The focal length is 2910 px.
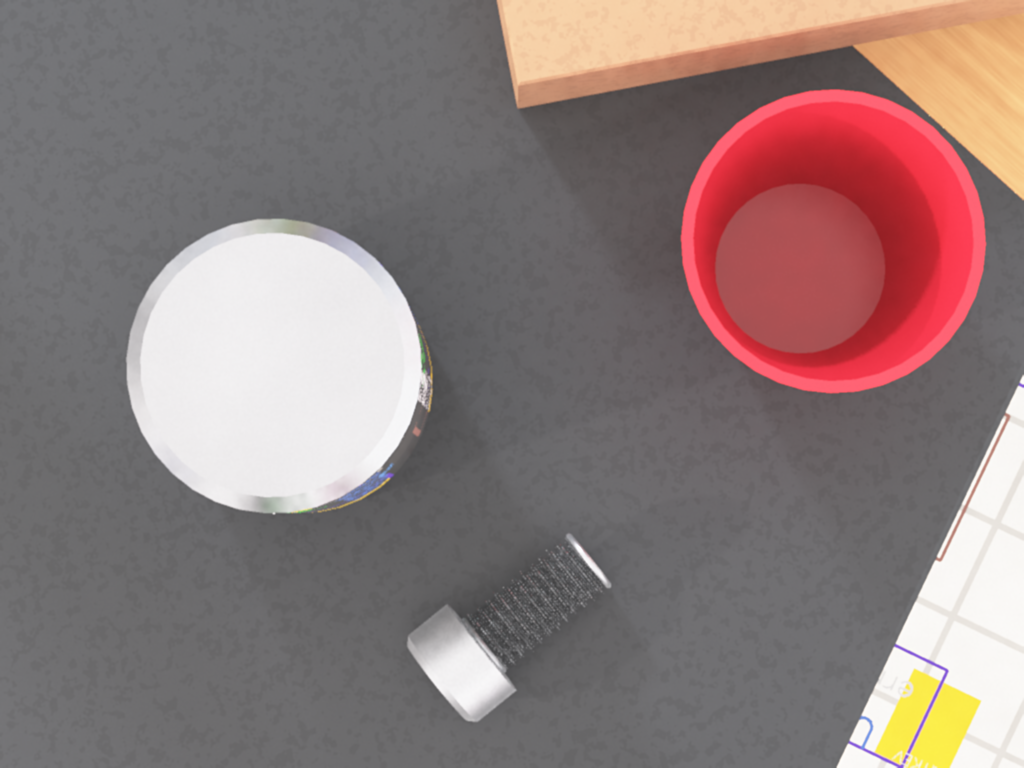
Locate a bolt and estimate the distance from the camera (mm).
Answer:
(493, 638), 809 mm

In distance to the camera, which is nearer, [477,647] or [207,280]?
[207,280]

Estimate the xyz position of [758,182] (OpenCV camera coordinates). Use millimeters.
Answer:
(69, -57, 818)

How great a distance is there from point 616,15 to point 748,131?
0.064m

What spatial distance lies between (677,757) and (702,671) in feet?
0.084

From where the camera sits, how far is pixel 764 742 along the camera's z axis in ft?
2.725

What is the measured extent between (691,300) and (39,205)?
190 millimetres

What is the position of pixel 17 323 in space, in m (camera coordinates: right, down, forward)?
(-0.142, -0.017, 0.836)

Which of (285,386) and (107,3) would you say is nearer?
(285,386)

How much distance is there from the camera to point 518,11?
2.598 feet

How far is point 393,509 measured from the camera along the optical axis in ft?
2.734

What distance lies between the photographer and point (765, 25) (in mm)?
792

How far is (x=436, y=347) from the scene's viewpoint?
83.5 centimetres

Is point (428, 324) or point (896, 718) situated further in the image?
point (896, 718)

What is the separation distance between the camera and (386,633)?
2.729 ft

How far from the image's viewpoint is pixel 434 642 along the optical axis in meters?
0.804

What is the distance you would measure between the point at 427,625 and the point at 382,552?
0.032 metres

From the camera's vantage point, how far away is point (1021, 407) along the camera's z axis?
1661 mm
